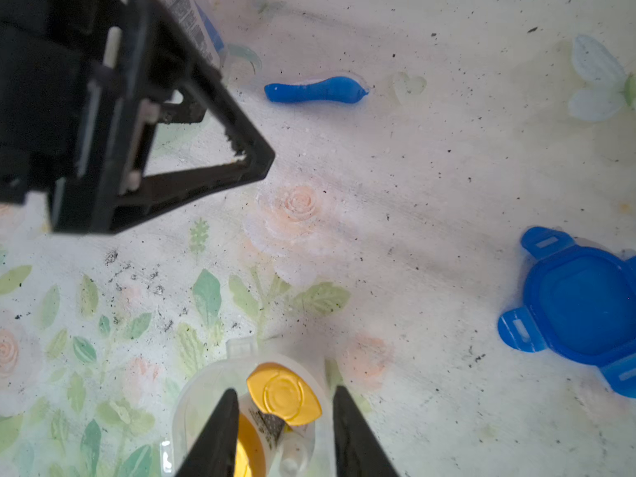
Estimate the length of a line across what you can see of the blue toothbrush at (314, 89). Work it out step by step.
Physical span: about 11.0 cm
Edge pixels: (264, 89), (369, 89)
Span in the image = 369 - 264 = 105 px
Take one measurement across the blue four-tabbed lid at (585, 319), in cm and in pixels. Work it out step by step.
Physical span: about 8.6 cm
Edge pixels: (573, 361), (605, 251)
Span in the image = sqrt((605 - 573)^2 + (361 - 251)^2) = 115 px
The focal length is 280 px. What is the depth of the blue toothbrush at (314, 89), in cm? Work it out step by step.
Depth = focal length * physical span / span in the image = 280 * 11.0 / 105 = 29.3 cm
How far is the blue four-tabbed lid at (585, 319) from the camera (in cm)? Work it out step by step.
Depth = focal length * physical span / span in the image = 280 * 8.6 / 115 = 20.9 cm
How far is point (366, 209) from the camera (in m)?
0.271
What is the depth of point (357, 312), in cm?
25.6
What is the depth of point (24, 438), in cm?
29.2
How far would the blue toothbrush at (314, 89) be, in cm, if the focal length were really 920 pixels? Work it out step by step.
Depth = focal length * physical span / span in the image = 920 * 11.0 / 105 = 96.4 cm
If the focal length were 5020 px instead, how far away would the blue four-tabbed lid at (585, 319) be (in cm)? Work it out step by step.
Depth = focal length * physical span / span in the image = 5020 * 8.6 / 115 = 375.4 cm
